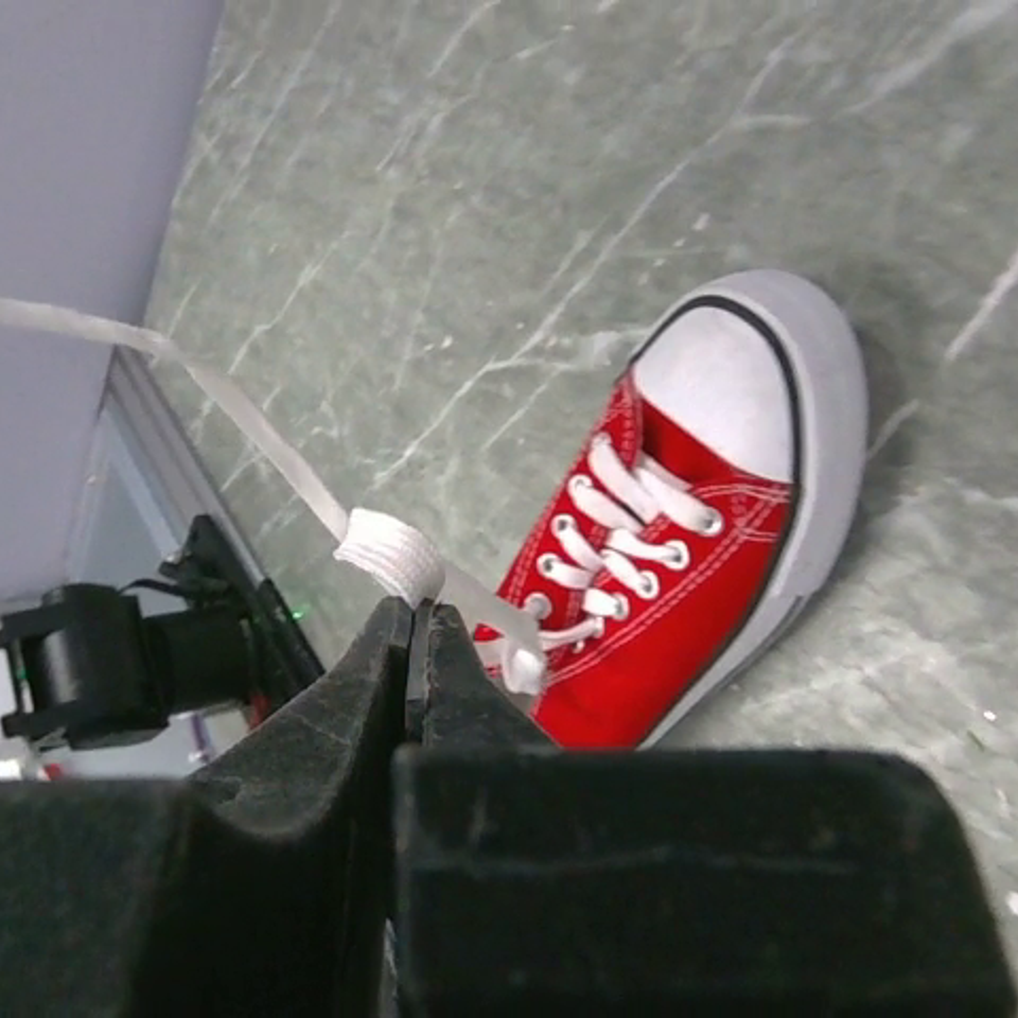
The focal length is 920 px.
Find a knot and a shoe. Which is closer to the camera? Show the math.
Knot: at (387, 546), depth: about 15.5 cm
Shoe: at (675, 560), depth: about 29.5 cm
Depths: 15.5 < 29.5
Closer: knot
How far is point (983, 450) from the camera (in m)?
0.263
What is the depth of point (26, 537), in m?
0.810
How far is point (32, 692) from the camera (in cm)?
48.2
